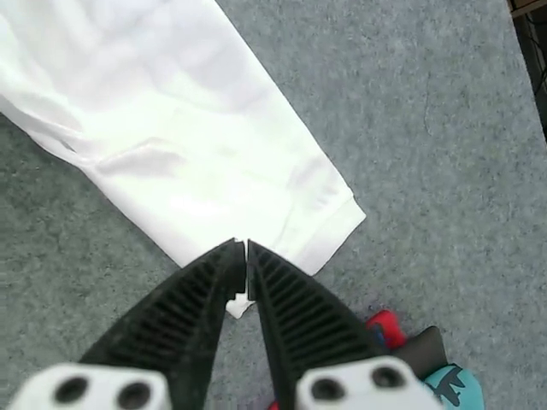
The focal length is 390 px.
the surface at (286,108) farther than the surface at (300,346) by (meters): 0.187
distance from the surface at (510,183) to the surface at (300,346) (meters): 0.332
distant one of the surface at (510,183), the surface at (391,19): surface at (510,183)
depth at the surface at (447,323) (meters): 0.331
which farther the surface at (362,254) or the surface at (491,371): surface at (491,371)
